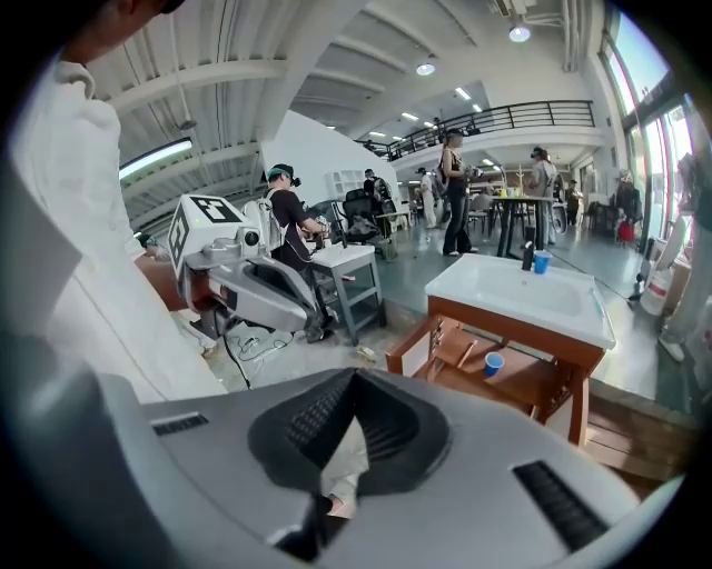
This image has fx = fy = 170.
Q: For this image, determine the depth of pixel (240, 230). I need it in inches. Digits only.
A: 6.4
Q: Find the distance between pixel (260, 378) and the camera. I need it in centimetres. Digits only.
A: 124.9
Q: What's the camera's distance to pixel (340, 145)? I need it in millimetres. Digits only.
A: 3435
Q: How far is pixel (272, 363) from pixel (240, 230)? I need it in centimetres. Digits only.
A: 162.0
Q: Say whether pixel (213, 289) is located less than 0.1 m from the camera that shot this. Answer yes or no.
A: no
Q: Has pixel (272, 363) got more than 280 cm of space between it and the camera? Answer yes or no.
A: no
